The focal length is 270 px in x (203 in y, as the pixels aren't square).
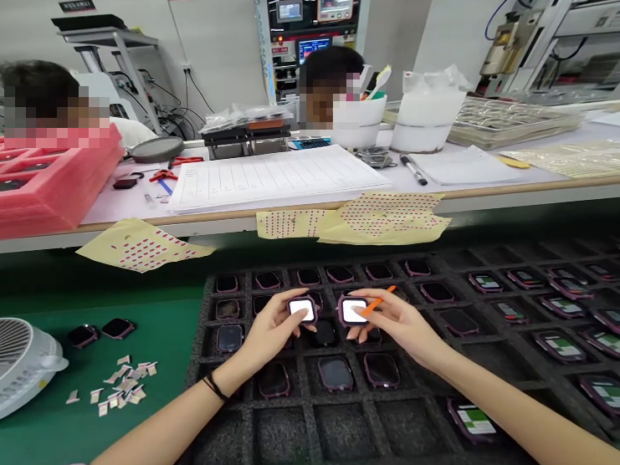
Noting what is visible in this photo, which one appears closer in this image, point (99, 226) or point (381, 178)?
point (99, 226)

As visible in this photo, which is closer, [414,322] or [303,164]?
[414,322]

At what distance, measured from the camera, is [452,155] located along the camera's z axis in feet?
1.562

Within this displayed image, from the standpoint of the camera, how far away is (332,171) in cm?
42.3

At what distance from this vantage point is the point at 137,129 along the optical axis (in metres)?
0.951

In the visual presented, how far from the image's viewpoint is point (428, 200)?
379mm

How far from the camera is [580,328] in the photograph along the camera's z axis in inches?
17.02

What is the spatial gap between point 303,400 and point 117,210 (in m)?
0.396

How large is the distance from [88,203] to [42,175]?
9.1 cm

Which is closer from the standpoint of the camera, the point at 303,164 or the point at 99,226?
the point at 99,226

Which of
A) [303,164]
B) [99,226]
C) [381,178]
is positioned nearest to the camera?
[99,226]

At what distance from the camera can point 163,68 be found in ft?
7.596

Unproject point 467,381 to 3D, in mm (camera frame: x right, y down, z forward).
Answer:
(160, 205, 294)

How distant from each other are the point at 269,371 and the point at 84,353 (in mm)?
304

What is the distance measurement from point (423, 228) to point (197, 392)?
1.317 ft

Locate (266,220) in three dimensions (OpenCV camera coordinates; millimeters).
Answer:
(-59, -21, 354)

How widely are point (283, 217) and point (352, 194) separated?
9.6 centimetres

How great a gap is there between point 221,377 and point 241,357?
0.110ft

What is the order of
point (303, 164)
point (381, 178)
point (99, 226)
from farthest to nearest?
1. point (303, 164)
2. point (381, 178)
3. point (99, 226)

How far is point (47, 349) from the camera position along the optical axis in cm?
33.7

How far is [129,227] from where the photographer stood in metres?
0.321

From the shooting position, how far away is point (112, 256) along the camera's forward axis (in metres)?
0.358

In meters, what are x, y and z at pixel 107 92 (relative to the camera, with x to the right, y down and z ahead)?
(-1.373, -1.263, 1.666)
